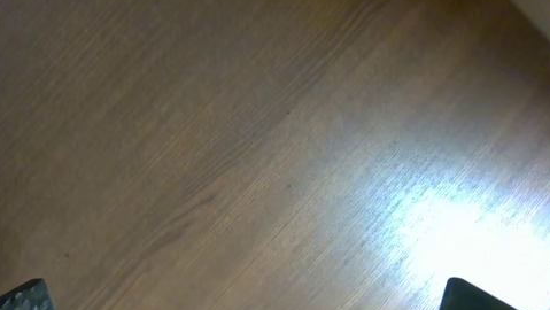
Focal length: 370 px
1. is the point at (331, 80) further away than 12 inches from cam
Yep
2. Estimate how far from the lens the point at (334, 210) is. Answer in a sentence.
Its depth is about 15.5 inches.
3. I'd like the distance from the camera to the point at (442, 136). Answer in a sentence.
That's 16.3 inches.
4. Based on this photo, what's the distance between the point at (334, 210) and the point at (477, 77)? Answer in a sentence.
It comes to 8.4 inches.
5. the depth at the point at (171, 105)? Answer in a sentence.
It's about 14.3 inches away.
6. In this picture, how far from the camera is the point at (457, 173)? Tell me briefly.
Somewhere near 16.5 inches.
